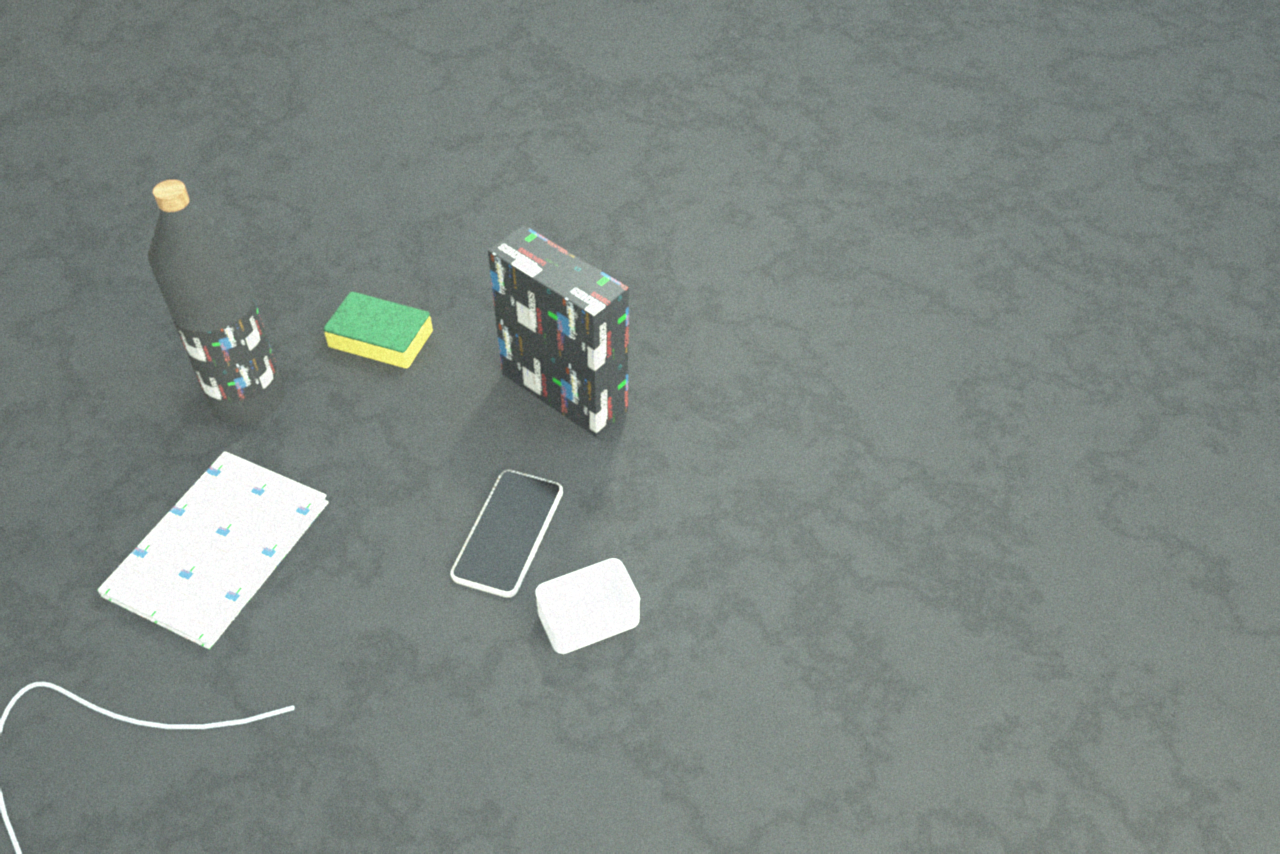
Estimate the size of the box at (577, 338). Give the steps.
True size ≈ 18.4 cm
Opposite edges: (491, 282), (627, 372)
Size in the image = √((627 - 491)² + (372 - 282)²) = 163 px
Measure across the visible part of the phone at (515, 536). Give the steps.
True size ≈ 7.5 cm
Opposite edges: (477, 519), (537, 546)
Size in the image = √((537 - 477)² + (546 - 519)²) = 66 px
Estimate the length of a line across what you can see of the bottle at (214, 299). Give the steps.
True size ≈ 8.5 cm
Opposite edges: (171, 315), (249, 288)
Size in the image = √((249 - 171)² + (315 - 288)²) = 83 px
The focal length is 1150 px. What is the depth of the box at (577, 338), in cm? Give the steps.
Distance from the camera = focal length × true size / size in the image = 1150 × 18.4 / 163 = 129.8 cm
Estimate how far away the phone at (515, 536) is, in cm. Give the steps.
Distance from the camera = focal length × true size / size in the image = 1150 × 7.5 / 66 = 130.7 cm
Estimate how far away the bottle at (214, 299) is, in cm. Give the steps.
Distance from the camera = focal length × true size / size in the image = 1150 × 8.5 / 83 = 117.8 cm
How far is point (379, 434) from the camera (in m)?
1.34
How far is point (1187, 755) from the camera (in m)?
1.10
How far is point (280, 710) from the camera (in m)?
1.11
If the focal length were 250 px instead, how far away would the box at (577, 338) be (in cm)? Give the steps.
Distance from the camera = focal length × true size / size in the image = 250 × 18.4 / 163 = 28.2 cm
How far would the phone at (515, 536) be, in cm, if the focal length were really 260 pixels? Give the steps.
Distance from the camera = focal length × true size / size in the image = 260 × 7.5 / 66 = 29.5 cm
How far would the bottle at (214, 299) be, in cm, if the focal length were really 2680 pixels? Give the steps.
Distance from the camera = focal length × true size / size in the image = 2680 × 8.5 / 83 = 274.5 cm
